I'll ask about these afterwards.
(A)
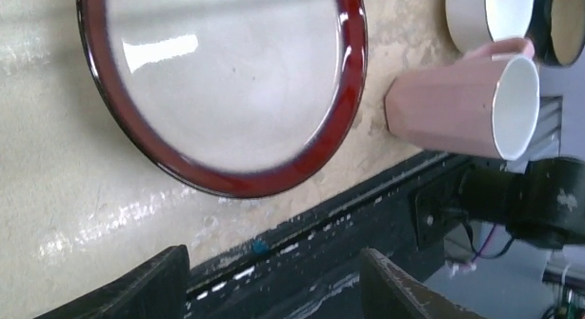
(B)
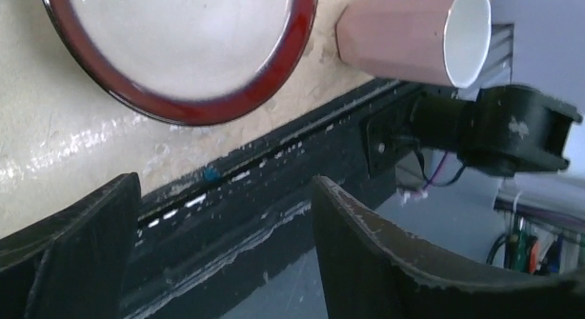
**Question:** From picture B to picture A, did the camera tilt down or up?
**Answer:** Up.

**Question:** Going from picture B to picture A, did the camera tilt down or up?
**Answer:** Up.

